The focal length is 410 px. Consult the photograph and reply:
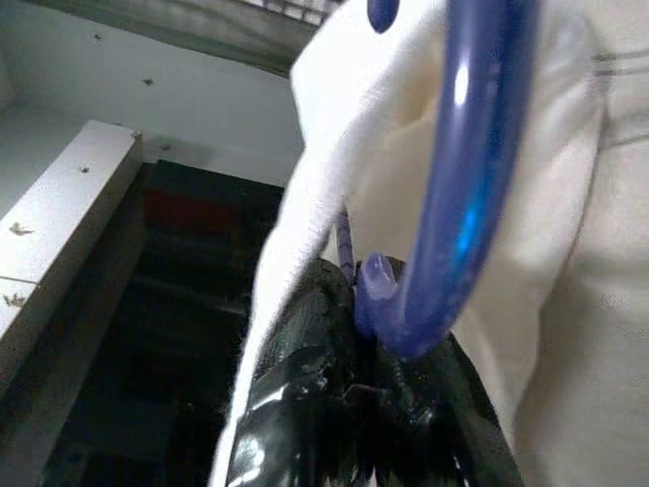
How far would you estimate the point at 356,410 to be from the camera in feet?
0.20

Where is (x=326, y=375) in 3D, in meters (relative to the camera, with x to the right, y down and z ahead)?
(0.001, 0.020, 0.060)

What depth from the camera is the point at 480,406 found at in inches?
2.43

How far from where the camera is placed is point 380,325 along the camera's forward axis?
0.07 meters

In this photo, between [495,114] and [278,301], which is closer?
[495,114]

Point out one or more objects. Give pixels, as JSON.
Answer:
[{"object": "blue hanger", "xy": [460, 183]}]

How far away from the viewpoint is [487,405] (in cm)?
6.3

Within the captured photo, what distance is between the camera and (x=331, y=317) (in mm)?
71

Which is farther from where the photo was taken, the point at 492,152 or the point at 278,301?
the point at 278,301

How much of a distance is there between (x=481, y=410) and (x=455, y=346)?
0.036 feet

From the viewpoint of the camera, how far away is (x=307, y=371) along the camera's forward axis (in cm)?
6.0

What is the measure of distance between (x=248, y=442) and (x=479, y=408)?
3.4 centimetres

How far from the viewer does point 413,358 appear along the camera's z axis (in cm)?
6.3

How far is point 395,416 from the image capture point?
2.42 inches

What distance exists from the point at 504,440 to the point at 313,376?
0.098 feet

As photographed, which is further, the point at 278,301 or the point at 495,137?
the point at 278,301

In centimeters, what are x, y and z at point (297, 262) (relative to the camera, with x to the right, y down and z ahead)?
(-0.5, 0.4, 8.5)
